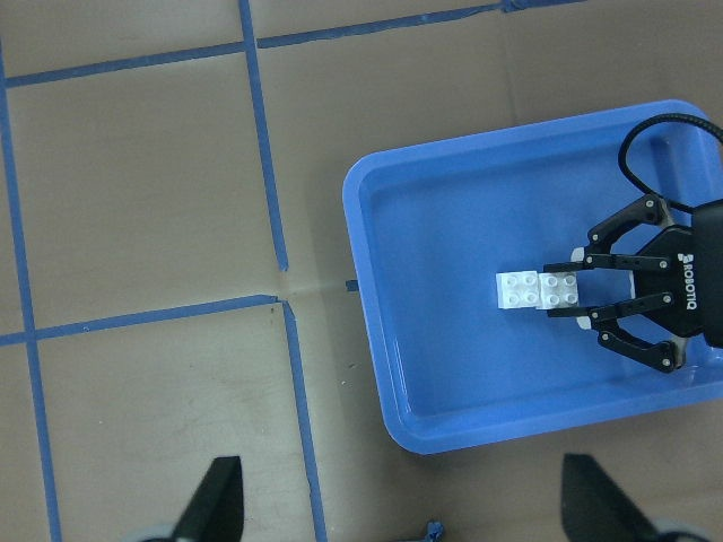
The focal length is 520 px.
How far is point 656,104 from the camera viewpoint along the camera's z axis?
18.24 inches

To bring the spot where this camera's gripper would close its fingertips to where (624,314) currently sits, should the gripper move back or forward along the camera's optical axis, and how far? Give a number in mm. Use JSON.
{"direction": "forward", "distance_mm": 233}

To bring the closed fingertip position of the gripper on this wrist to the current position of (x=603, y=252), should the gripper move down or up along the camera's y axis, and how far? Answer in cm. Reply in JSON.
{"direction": "up", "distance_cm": 7.3}

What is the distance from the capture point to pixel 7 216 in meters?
0.490

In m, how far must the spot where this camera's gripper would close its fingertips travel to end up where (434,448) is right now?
0.307

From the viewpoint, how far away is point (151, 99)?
0.495 metres

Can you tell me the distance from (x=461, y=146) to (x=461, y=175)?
0.037 meters

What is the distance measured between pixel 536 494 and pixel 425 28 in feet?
1.469

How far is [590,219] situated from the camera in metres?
0.488

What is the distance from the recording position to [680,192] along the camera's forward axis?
485 millimetres

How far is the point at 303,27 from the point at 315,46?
0.88 inches

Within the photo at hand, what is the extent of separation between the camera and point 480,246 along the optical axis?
48.7 centimetres

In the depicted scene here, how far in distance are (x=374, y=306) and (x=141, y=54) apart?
327mm

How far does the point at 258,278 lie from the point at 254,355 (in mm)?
71

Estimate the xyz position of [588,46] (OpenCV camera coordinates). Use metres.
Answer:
(0.211, -0.213, 0.497)

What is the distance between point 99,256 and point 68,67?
0.185 metres

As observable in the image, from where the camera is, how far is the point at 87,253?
489 millimetres

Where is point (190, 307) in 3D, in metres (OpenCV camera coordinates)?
(-0.164, 0.035, 0.487)

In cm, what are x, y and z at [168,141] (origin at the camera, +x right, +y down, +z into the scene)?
(-18.7, -12.1, 49.4)

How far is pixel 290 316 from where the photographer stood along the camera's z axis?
48.6 cm

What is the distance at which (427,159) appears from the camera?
46.2 cm

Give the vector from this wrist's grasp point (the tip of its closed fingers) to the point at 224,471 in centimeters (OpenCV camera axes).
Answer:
(-4.8, -0.7, -2.7)
